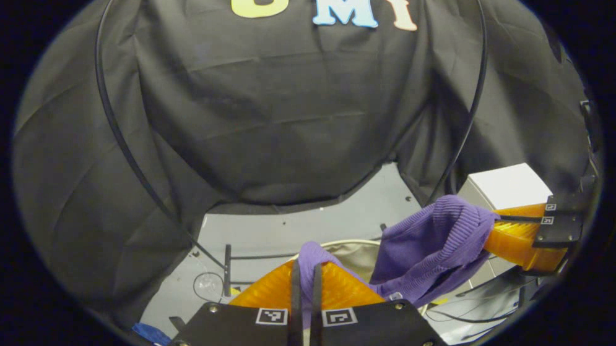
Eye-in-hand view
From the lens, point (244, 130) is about eighty-eight centimetres away.
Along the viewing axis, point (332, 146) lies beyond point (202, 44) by forty-seven centimetres.
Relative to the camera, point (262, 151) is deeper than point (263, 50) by thirty-two centimetres.
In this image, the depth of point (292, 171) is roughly one hundred twelve centimetres.
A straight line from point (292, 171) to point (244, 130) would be thirty-nine centimetres long.
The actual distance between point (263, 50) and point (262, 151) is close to fifty-six centimetres.
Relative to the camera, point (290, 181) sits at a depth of one hundred seventeen centimetres.
